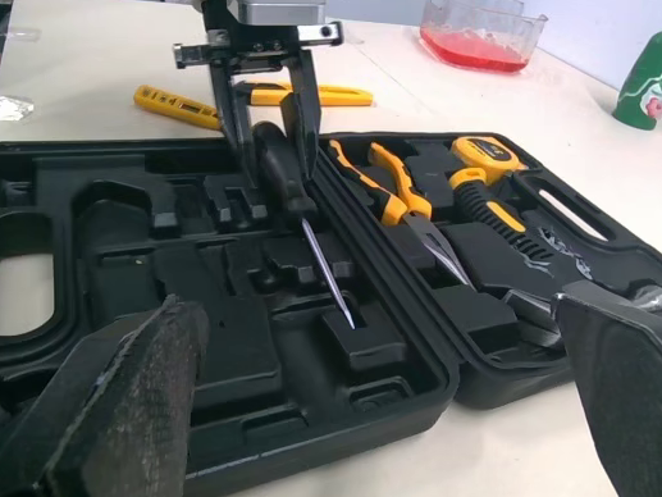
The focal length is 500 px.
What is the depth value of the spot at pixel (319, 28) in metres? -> 0.285
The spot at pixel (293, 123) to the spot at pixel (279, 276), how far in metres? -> 0.107
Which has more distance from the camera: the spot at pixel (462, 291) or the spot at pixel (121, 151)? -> spot at pixel (121, 151)
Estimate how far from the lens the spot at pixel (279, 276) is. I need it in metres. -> 0.263
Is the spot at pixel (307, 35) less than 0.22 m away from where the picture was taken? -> No.
